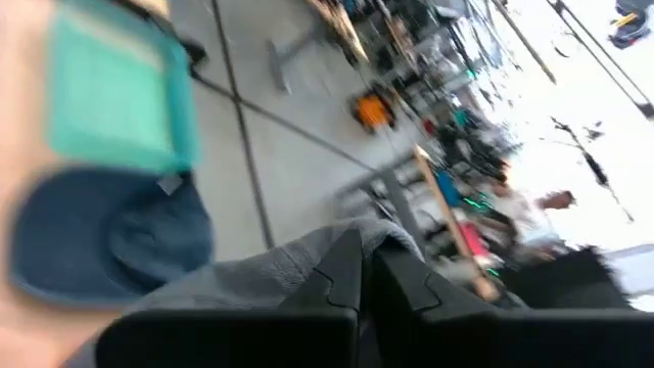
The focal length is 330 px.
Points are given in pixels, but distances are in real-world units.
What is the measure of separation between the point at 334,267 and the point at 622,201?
3354 mm

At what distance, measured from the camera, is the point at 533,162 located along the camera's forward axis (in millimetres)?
2947

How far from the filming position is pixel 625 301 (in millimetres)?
1957

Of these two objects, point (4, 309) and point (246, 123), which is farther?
point (246, 123)

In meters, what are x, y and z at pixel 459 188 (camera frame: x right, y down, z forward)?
(1.101, 0.020, 2.777)

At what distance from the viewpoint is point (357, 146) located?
3.958m

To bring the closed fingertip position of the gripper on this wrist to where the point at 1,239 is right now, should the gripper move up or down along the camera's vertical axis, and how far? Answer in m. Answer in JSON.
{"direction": "down", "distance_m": 0.035}

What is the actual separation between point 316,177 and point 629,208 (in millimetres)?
2437

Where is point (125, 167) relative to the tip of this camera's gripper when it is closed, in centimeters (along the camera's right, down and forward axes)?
(-26.1, -4.2, 29.5)

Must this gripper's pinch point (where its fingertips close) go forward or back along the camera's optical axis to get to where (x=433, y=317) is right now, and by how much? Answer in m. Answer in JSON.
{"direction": "back", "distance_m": 0.054}

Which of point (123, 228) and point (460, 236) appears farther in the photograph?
point (460, 236)

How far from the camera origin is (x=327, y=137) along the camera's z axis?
11.065 ft

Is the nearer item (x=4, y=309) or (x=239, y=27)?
(x=4, y=309)

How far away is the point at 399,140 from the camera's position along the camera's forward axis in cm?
552.9

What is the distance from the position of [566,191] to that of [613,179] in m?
0.321

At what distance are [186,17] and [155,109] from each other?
2133 millimetres

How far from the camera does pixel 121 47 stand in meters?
0.563

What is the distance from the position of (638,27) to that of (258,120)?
356.7cm

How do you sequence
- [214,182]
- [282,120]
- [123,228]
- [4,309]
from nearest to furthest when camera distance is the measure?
[4,309], [123,228], [214,182], [282,120]

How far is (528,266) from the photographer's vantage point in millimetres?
2462

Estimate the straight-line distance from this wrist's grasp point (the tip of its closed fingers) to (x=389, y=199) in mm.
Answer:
2685

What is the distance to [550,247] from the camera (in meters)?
2.556

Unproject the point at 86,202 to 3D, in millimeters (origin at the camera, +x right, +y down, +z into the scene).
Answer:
(-285, 20, 385)

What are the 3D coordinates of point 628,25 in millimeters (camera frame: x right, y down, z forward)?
(2835, -1521, 3101)

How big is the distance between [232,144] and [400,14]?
467.0cm

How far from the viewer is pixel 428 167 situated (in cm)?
258.3

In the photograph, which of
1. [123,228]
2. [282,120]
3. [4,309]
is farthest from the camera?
[282,120]
